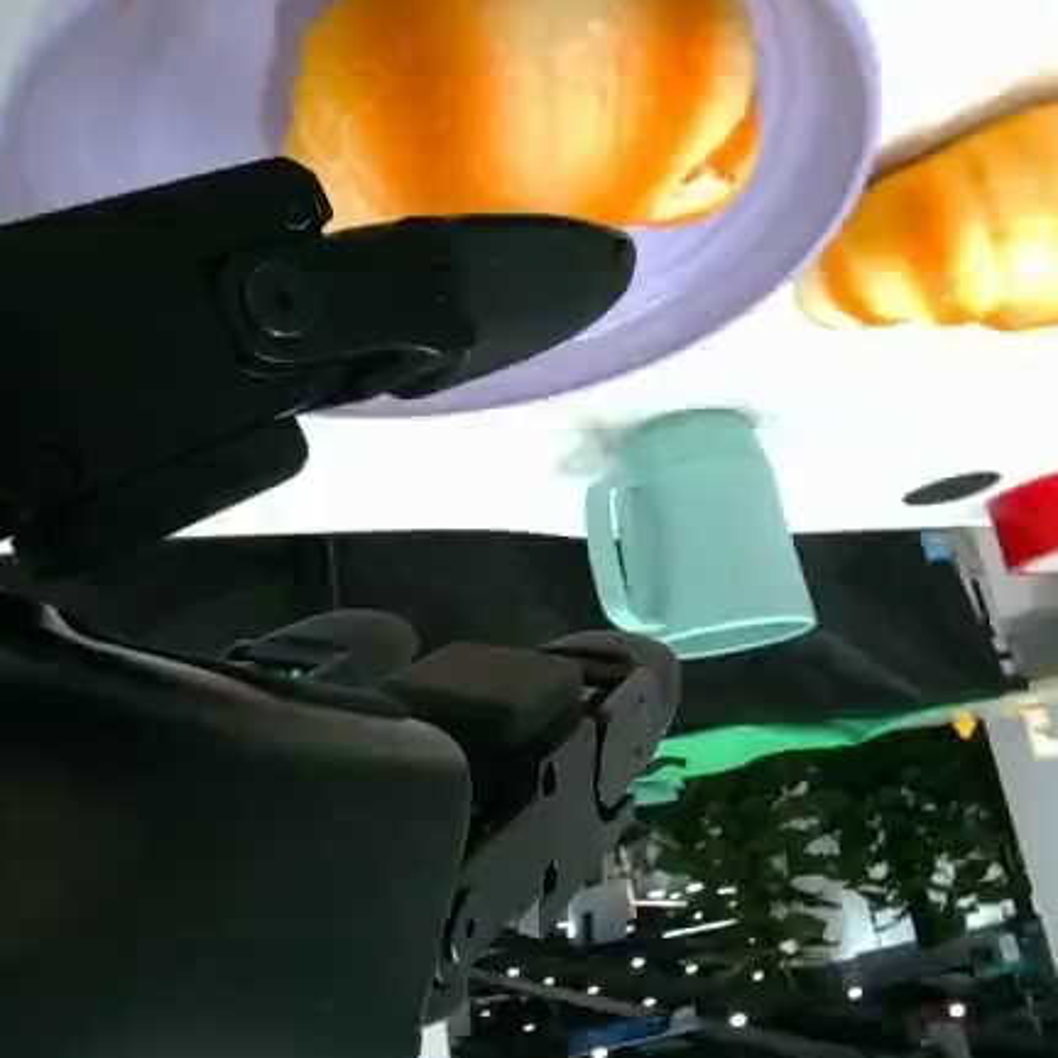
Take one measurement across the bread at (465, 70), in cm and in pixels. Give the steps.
Real size ≈ 8.4 cm
Endpoints: (303, 68), (754, 75)
Apparent size = √((754 - 303)² + (75 - 68)²) = 451 px
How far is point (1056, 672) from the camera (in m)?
1.904
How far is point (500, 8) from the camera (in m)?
0.156
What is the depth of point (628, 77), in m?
0.166
